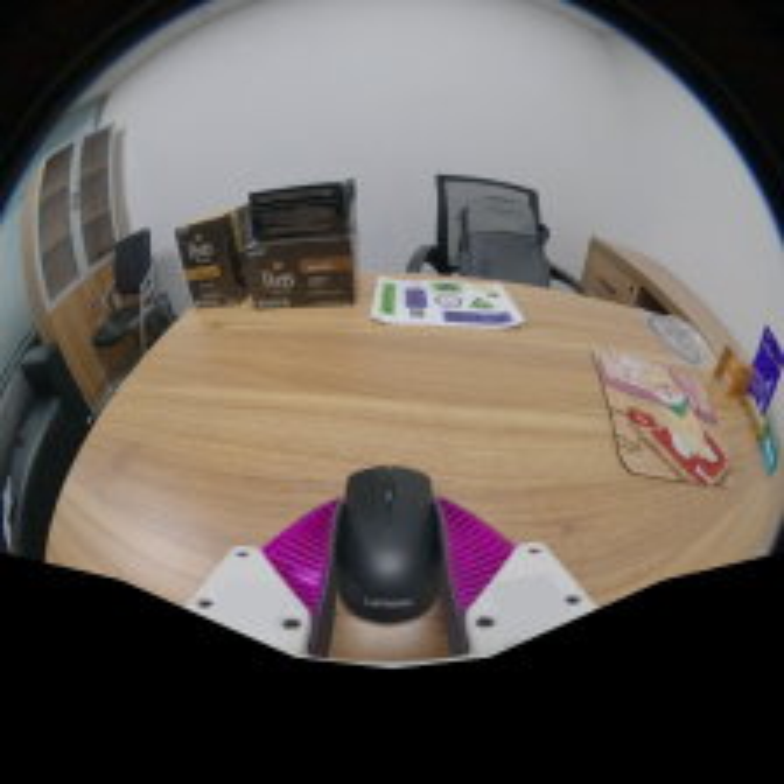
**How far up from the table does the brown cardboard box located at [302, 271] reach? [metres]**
0.087

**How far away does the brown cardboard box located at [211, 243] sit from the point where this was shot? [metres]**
0.340

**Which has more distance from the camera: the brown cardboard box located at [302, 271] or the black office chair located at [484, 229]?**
black office chair

